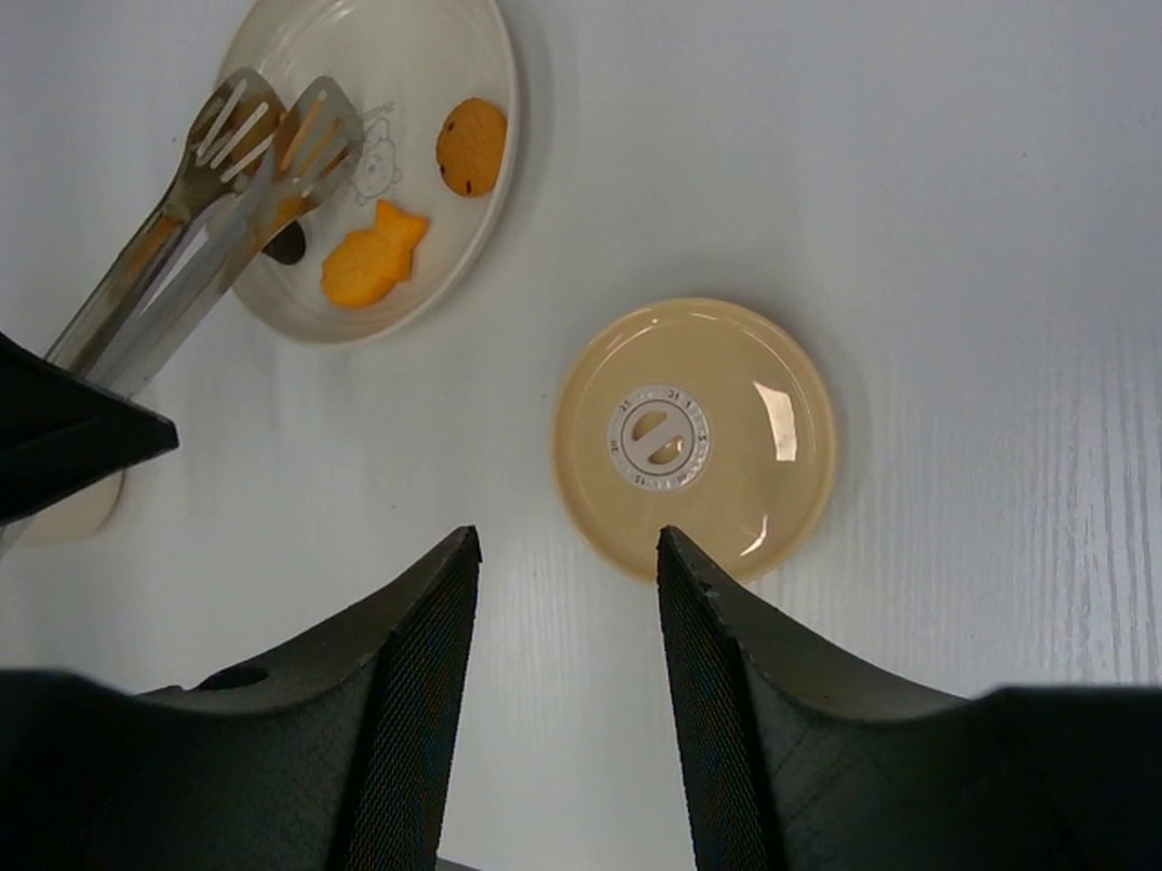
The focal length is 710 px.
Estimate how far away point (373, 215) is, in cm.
35.7
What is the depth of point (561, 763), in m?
0.319
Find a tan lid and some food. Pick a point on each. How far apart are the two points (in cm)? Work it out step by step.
Tan lid: at (696, 425), depth ≈ 28.0 cm
Food: at (469, 149), depth ≈ 32.3 cm
Offset across the image ≈ 15.9 cm
Depth offset = 32.3 − 28.0 = 4.3 cm
Straight-line distance = √(offset across the image² + depth offset²) = √(15.9² + 4.3²) = 16.5 cm
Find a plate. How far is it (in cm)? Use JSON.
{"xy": [409, 58], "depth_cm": 34.6}
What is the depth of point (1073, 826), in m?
0.031
